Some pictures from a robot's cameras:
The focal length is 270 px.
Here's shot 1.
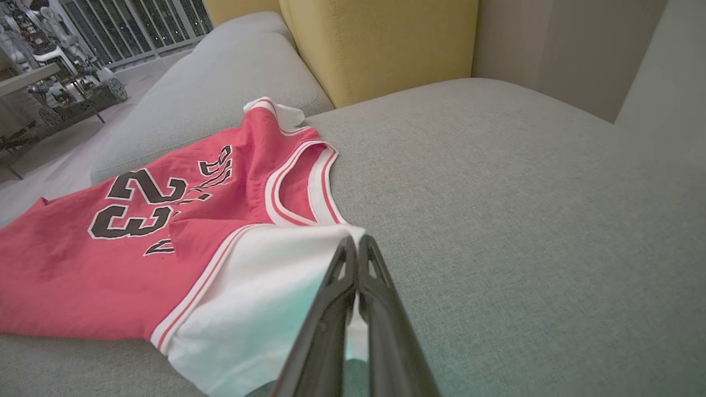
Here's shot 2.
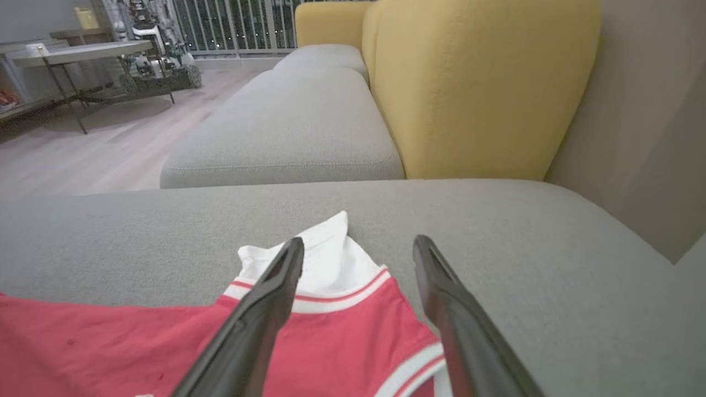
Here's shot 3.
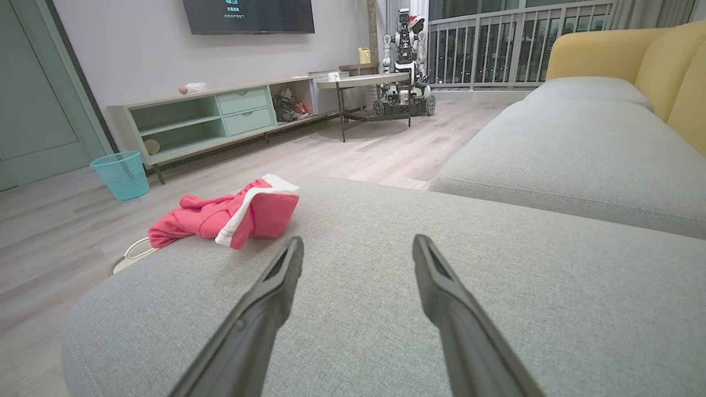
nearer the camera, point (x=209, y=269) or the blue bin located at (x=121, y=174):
Point (x=209, y=269).
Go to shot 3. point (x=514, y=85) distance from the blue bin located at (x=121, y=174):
411.8cm.
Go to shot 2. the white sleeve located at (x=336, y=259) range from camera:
28.0cm.
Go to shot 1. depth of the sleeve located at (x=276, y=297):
12.1cm.
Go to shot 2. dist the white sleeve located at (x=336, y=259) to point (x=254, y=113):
65.8cm.
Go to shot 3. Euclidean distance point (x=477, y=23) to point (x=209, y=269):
427.4cm.
